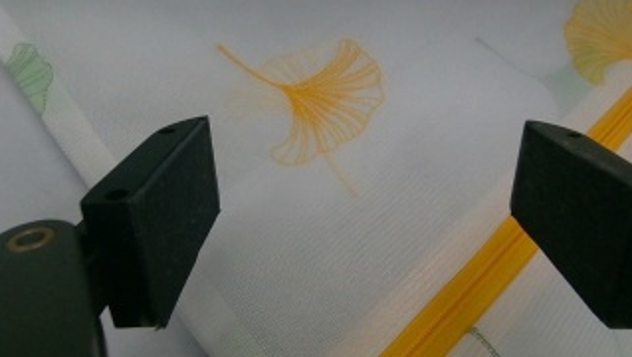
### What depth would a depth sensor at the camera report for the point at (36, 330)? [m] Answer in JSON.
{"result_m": 0.057}

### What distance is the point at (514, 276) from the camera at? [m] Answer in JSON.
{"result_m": 0.127}

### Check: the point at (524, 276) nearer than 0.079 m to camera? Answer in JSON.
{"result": false}

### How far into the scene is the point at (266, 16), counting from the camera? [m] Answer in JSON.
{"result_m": 0.162}

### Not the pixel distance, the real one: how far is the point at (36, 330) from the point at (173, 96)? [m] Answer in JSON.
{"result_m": 0.101}

